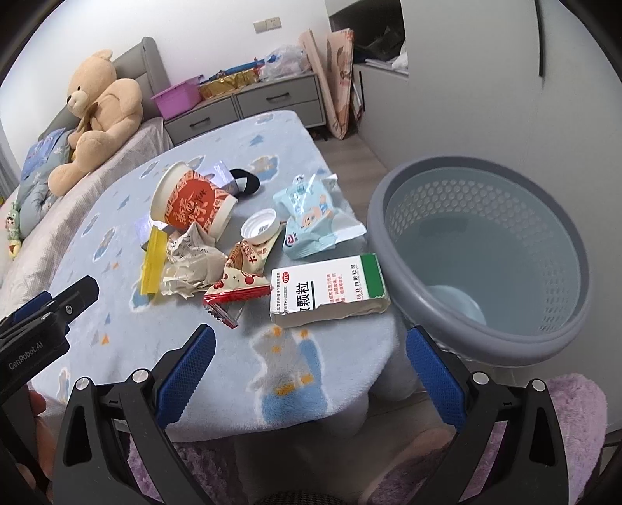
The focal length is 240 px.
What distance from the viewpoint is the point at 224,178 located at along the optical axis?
0.273 metres

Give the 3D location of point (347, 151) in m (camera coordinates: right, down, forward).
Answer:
(0.204, -0.615, 1.243)

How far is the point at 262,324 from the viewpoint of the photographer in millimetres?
184

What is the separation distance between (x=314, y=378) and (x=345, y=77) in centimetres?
143.6

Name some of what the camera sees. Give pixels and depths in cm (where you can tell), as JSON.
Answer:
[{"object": "grey perforated bin", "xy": [482, 248], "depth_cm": 31.3}, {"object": "teddy bear", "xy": [97, 113]}, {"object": "white-and-green medicine box", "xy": [331, 289], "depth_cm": 15.9}]

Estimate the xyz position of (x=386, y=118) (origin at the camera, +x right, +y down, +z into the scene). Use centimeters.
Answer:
(32.5, -61.9, 87.1)

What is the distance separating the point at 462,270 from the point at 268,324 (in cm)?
35.6

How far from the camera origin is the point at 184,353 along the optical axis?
0.081m

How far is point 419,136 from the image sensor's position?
2.159 feet

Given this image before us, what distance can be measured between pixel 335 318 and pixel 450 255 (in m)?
0.292

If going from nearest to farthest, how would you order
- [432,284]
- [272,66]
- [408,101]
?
[432,284] → [408,101] → [272,66]

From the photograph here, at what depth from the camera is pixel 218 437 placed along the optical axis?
0.443ft

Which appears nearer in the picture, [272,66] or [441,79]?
[441,79]

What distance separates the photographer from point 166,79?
104.9 centimetres

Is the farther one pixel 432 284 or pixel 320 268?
pixel 432 284

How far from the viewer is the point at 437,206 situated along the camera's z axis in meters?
0.300

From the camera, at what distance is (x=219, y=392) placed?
15.2 centimetres

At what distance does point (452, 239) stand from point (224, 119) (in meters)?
1.321
